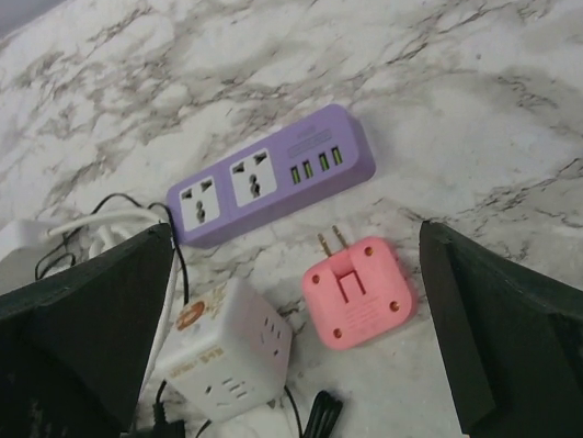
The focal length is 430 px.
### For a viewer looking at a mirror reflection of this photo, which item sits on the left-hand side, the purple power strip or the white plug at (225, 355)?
the purple power strip

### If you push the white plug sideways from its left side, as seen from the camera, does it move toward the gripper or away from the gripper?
toward the gripper

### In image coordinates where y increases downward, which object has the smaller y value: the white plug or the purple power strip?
the purple power strip

